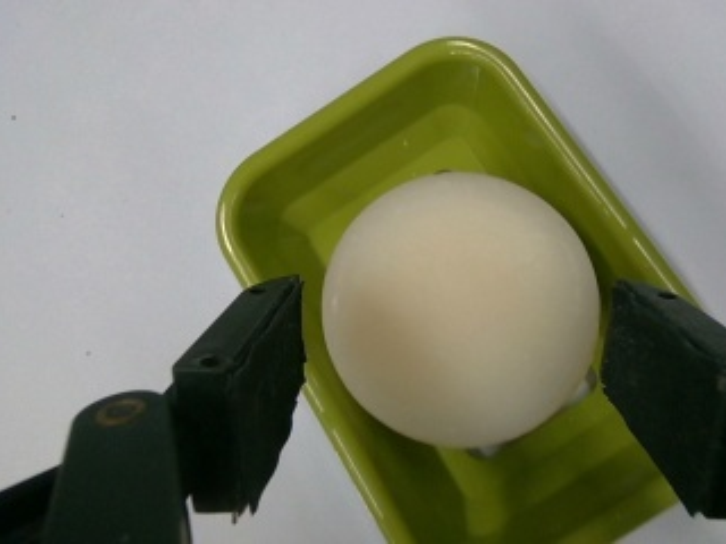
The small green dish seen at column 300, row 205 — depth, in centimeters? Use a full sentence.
The picture puts the small green dish seen at column 300, row 205 at a depth of 15.1 centimetres.
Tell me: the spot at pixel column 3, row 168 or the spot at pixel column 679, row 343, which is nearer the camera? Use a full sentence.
For the spot at pixel column 3, row 168 versus the spot at pixel column 679, row 343, closer to the camera is the spot at pixel column 679, row 343.
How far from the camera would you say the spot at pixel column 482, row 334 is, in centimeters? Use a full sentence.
The camera's distance to the spot at pixel column 482, row 334 comes out to 10.4 centimetres.
